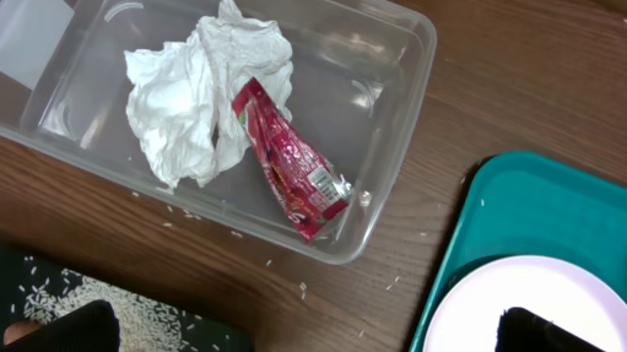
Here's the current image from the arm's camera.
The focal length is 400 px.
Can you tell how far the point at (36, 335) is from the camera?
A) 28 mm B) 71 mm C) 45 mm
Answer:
B
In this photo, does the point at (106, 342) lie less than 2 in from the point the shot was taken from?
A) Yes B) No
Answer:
B
